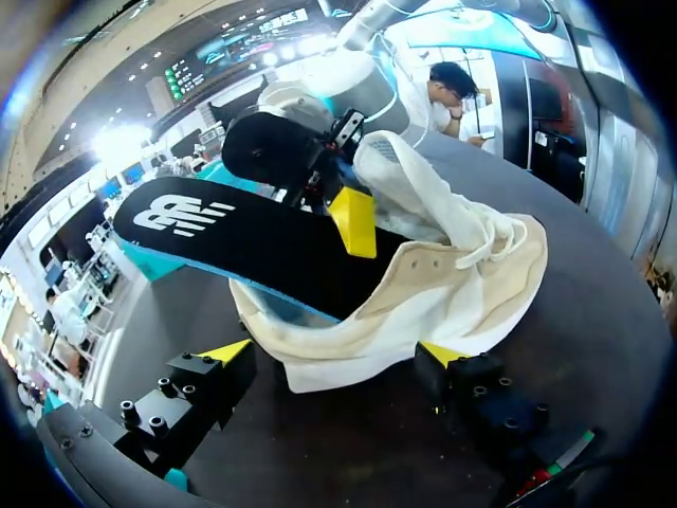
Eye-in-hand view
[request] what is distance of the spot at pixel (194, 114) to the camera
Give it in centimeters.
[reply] Approximately 459.7 centimeters.
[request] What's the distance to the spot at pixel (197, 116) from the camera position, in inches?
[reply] Its depth is about 183.8 inches.
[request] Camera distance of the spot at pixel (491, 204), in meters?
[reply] The camera is 0.279 meters from the spot at pixel (491, 204).
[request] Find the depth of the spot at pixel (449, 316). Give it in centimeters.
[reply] It's roughly 12.9 centimeters from the lens.
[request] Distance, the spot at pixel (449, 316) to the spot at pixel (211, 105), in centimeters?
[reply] I get 738.6 centimeters.
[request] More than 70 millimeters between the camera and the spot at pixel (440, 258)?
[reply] Yep.
